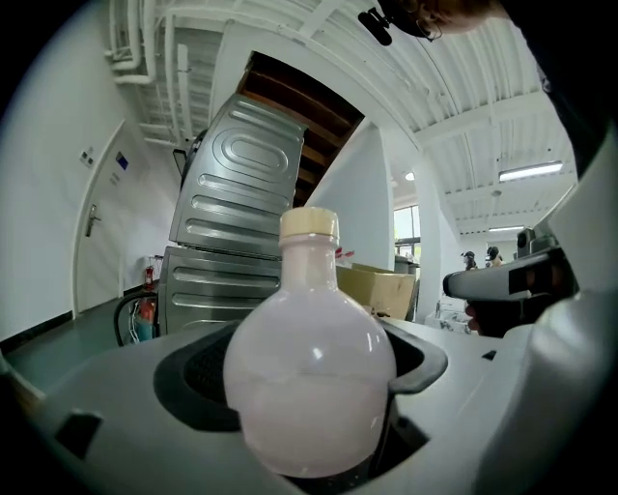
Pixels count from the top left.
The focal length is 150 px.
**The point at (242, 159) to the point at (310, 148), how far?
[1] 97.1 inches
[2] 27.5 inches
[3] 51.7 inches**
[3]

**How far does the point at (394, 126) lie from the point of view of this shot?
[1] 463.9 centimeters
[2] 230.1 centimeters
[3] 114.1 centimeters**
[3]

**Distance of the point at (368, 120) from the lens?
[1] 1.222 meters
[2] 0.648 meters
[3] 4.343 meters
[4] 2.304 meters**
[1]

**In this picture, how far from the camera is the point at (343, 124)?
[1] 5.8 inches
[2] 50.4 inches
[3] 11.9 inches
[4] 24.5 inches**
[2]

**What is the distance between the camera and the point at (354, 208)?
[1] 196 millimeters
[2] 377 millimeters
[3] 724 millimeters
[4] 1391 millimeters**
[4]

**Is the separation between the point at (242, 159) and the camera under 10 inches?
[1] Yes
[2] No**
[2]

